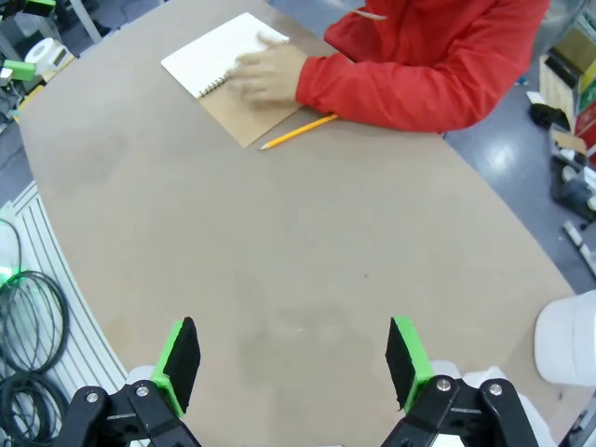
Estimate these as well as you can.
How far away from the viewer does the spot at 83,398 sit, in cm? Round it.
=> 8 cm
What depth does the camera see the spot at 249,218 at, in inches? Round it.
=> 18 in
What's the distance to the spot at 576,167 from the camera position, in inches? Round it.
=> 55 in
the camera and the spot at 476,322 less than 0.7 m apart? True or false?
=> true
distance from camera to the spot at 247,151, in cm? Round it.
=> 50 cm
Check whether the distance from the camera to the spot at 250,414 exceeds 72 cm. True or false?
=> false
